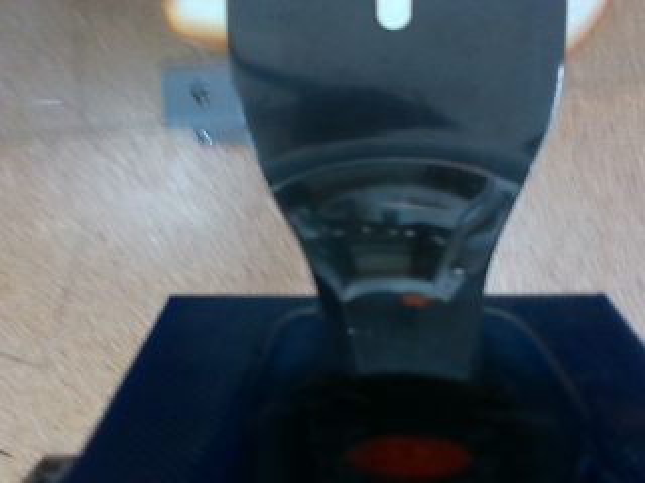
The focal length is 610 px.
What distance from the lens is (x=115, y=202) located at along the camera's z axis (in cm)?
27.9

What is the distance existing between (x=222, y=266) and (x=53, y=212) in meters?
0.08

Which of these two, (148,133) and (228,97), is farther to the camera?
(148,133)

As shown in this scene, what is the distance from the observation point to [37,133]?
0.911 feet

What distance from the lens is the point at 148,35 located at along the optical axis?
0.891ft

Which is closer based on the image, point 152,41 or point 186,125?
point 186,125

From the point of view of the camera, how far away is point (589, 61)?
0.27 metres

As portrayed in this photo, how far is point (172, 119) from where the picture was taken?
0.698ft

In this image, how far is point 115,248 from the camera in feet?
0.92

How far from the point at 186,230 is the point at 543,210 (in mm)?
159

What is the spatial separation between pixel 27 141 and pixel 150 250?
2.87 inches

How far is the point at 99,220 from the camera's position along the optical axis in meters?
0.28

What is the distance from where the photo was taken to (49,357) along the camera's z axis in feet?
0.94

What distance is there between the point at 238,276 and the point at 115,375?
0.242ft

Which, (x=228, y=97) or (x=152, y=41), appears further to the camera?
(x=152, y=41)

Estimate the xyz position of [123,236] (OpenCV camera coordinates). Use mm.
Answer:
(-95, -2, 280)

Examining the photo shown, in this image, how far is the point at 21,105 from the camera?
0.28 m

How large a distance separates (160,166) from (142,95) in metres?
0.03

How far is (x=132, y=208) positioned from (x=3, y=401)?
111 mm

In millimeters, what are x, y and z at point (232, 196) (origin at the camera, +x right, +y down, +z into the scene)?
(-45, -20, 277)

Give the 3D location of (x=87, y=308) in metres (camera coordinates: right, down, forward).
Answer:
(-0.112, 0.031, 0.284)
